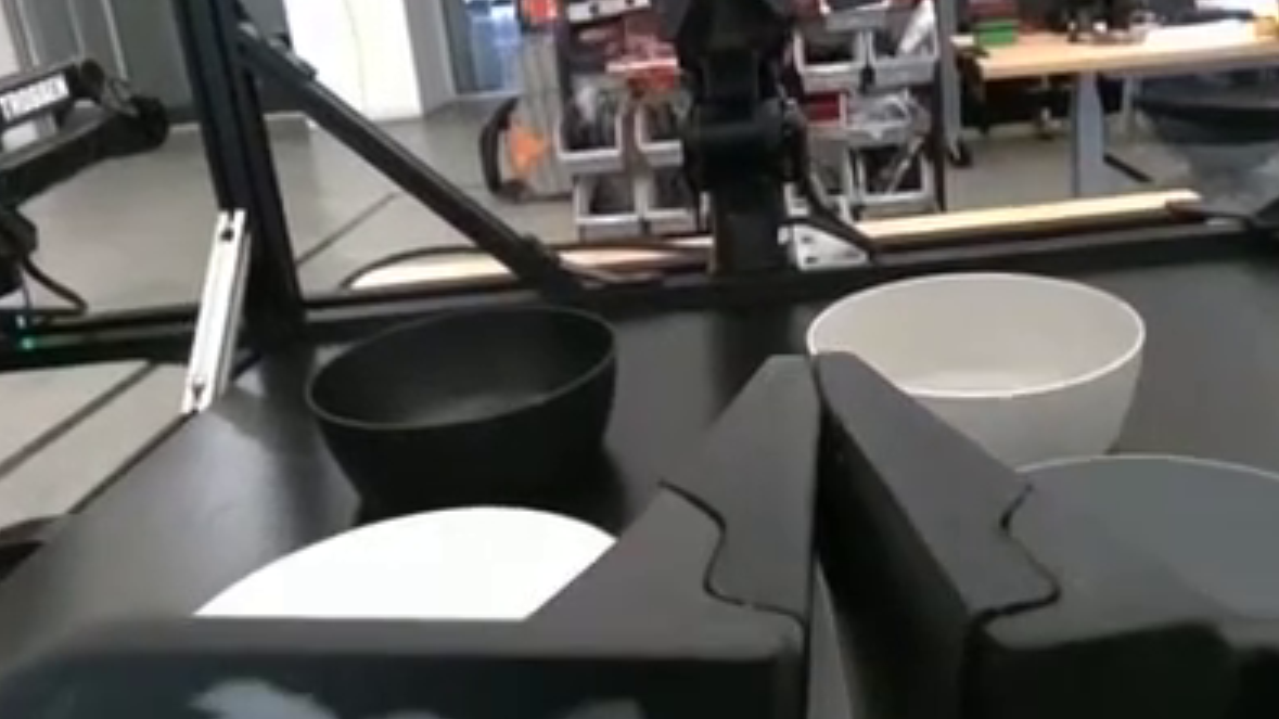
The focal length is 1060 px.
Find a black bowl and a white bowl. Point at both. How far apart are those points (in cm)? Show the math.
Black bowl: pixel (444, 440), depth ≈ 48.1 cm
White bowl: pixel (1007, 346), depth ≈ 57.7 cm
Difference across the image ≈ 28.7 cm
Depth difference = 57.7 − 48.1 = 9.6 cm
Distance = √(difference across the image² + depth difference²) = √(28.7² + 9.6²) = 30.3 cm
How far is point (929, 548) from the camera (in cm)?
6.6
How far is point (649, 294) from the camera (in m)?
0.768
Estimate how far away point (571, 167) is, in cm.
245.5
